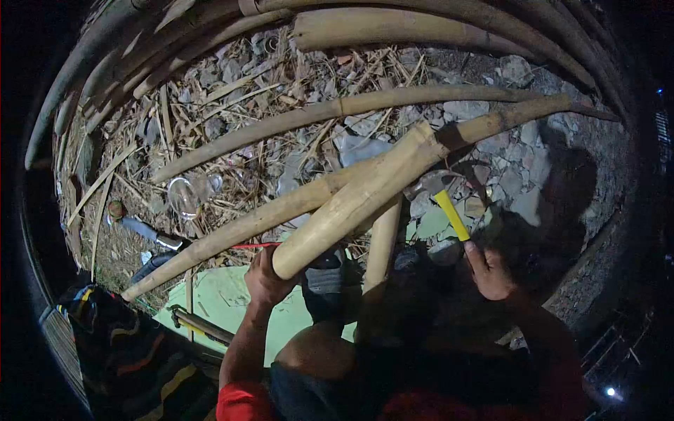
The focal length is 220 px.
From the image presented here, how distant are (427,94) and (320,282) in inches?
18.50

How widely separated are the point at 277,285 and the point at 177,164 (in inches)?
14.79

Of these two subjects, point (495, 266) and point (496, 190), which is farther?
point (496, 190)

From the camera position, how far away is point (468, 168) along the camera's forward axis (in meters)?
0.450

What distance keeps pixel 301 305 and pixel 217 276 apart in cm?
26.5

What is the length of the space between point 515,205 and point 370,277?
0.450 metres

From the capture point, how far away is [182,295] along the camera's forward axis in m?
0.548

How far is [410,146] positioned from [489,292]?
269mm

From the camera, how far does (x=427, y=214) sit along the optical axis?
51.7 centimetres

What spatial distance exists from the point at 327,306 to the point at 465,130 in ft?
1.745

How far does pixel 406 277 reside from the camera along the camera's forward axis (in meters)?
0.514

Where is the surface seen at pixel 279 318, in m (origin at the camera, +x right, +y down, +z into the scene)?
(-0.211, 0.323, 0.550)

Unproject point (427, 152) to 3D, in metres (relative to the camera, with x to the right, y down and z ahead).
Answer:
(0.115, -0.085, 0.305)

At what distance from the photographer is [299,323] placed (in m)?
0.520

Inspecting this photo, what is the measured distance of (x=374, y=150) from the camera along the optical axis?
440 millimetres

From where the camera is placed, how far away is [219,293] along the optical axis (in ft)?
1.776

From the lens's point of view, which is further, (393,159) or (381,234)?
(381,234)

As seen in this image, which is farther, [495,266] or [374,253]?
[374,253]

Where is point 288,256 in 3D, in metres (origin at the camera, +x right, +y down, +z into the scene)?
(-0.123, 0.094, 0.402)

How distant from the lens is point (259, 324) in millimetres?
367

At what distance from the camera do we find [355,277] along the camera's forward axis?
20.62 inches
